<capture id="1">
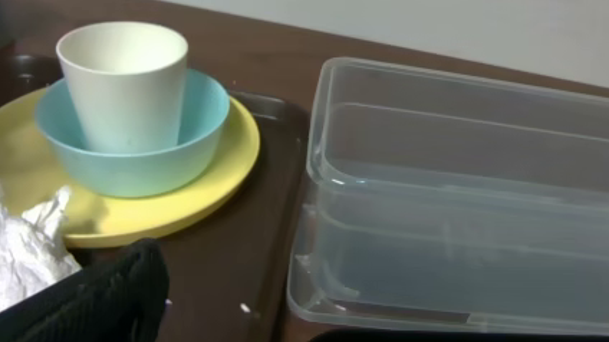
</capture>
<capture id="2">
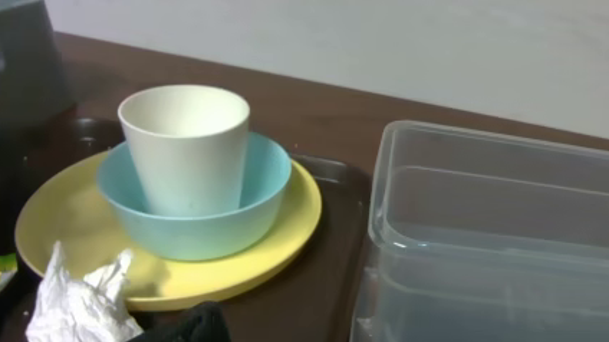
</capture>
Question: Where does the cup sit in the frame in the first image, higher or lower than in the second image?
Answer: higher

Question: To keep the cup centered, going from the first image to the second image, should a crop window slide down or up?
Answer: down

